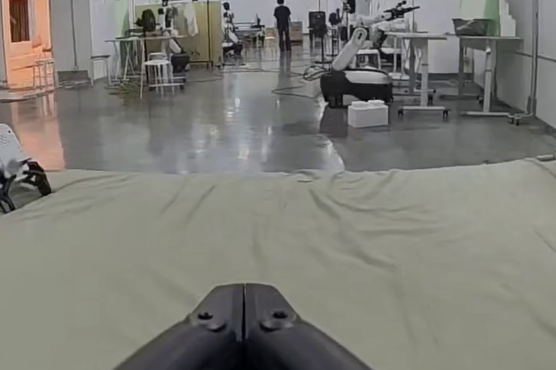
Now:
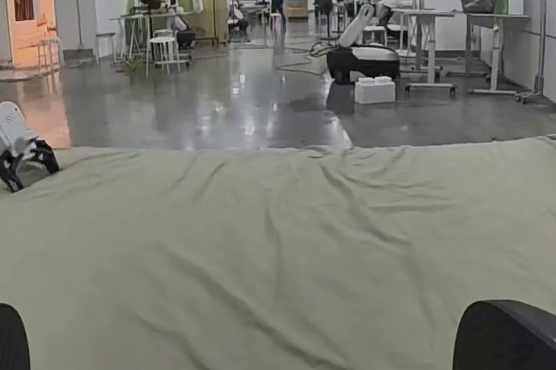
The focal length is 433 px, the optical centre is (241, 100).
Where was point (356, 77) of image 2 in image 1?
[349, 101]
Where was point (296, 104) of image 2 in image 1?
[290, 128]
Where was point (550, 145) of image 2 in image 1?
[539, 167]
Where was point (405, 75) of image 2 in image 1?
[399, 98]
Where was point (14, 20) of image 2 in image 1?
[10, 40]
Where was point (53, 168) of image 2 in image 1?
[46, 190]
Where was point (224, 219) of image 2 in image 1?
[212, 242]
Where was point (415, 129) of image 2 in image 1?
[408, 152]
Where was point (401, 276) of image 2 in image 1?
[386, 299]
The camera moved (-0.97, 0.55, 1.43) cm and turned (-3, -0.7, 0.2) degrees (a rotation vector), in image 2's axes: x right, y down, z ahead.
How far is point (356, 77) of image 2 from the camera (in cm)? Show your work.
In image 1: (349, 101)
Lens distortion: small
Without the rotation = (349, 101) rotated by (3, 0.7, -0.2) degrees = (355, 78)
Disparity in x = 355 - 356 = -1 px, too small to triangulate
Estimated depth: about 396.5 cm
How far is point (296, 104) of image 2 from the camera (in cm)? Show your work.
In image 1: (290, 128)
Lens distortion: small
Without the rotation = (290, 128) rotated by (3, 0.7, -0.2) degrees = (295, 105)
Disparity in x = 295 - 296 = -1 px, too small to triangulate
Estimated depth: about 364.8 cm
